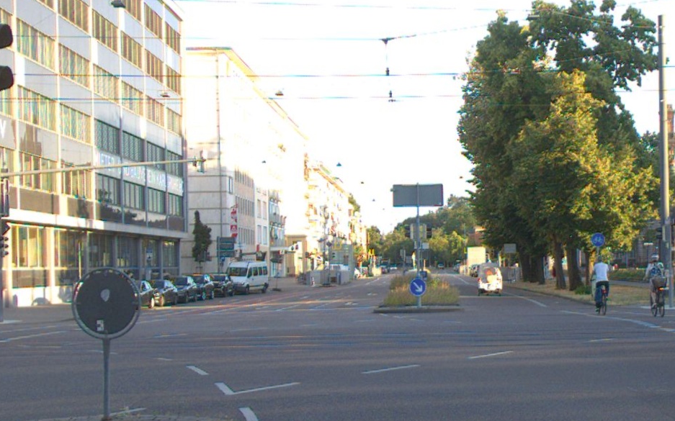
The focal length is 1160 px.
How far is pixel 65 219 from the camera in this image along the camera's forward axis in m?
68.4

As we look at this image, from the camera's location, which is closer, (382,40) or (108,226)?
(382,40)

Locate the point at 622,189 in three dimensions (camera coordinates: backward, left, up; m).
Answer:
(-59.66, -14.83, 1.08)

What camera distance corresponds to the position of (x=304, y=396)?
14514 mm

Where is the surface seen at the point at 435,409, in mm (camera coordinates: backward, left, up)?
(-12954, -1096, -2132)

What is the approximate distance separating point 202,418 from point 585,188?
4577 centimetres

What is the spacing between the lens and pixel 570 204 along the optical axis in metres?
57.0

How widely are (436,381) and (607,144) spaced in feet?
179

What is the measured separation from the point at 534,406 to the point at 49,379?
805 centimetres

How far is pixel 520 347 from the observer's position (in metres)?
21.4

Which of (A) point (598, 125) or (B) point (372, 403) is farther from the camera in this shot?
(A) point (598, 125)

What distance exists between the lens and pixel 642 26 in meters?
65.2

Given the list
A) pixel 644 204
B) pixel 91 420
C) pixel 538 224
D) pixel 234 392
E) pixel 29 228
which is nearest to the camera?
pixel 91 420

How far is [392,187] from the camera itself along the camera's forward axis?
152 ft

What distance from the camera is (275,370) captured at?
706 inches

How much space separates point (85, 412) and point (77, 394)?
2.22 m

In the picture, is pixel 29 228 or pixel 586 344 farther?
pixel 29 228

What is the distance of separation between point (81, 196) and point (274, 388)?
59070 millimetres

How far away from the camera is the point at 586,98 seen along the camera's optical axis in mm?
58755

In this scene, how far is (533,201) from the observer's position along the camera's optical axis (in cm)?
6423

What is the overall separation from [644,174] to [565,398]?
1883 inches

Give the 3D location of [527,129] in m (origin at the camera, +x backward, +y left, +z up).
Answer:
(-61.01, -10.02, 4.13)

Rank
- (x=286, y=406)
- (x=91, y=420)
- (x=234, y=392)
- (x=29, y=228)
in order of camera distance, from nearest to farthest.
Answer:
(x=91, y=420) → (x=286, y=406) → (x=234, y=392) → (x=29, y=228)
